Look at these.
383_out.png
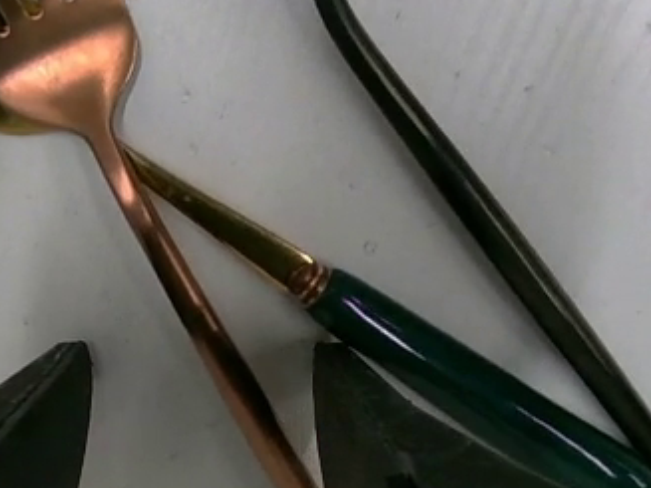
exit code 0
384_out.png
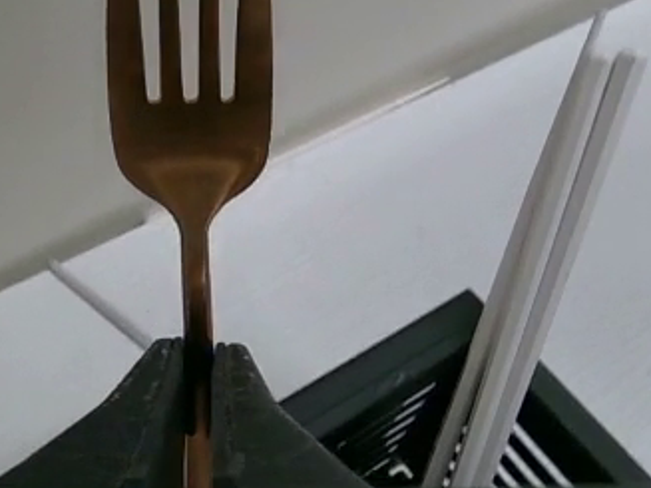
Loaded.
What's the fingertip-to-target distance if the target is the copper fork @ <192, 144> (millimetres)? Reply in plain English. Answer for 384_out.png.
Measured at the fingertips, my distance to the copper fork @ <192, 144> is 43 millimeters.
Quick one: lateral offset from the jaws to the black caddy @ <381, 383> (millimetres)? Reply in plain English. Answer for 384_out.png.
The lateral shift required before the jaws line up with the black caddy @ <381, 383> is 51 millimeters to the right.
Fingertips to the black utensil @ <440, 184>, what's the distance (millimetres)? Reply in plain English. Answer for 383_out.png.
The black utensil @ <440, 184> lies roughly 55 millimeters from the fingertips.
